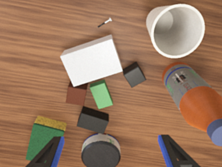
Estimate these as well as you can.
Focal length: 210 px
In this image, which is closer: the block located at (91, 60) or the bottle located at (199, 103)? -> The bottle
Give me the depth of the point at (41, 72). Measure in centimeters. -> 40.5 centimeters
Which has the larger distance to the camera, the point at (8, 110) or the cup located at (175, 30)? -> The point at (8, 110)
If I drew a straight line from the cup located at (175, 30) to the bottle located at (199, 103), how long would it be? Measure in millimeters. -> 137 millimeters
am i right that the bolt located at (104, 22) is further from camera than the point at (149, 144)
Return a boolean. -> False
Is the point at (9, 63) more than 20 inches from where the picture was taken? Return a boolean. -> False
